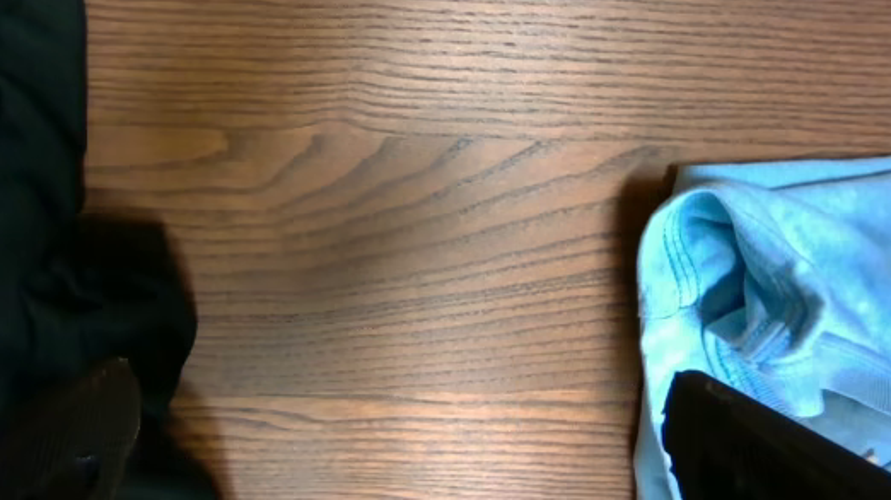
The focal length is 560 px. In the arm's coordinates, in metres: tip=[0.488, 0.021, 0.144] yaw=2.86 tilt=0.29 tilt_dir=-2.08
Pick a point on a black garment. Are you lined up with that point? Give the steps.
Black garment: at (11, 292)
Where the gripper would land: (379, 211)
Gap right in the picture: about -0.140 m
Gap up in the picture: about -0.025 m
Picture right, in the arm's axes = (cos(yaw), sin(yaw)) = (cos(2.86), sin(2.86)) = (-0.961, 0.278)
Picture up, in the arm's axes = (-sin(yaw), cos(yaw)) = (-0.278, -0.961)
Move = gap right * picture right + gap up * picture up = -0.140 * (-0.961, 0.278) + (-0.025) * (-0.278, -0.961) = (0.141, -0.015) m
New position = tip + move = (0.488, 0.021) + (0.141, -0.015) = (0.629, 0.006) m
Distance to move = sqrt(0.141^2 + (-0.015)^2) = 0.142 m
Lined up (within 0.02 m)? 0.142 >= 0.02, so no
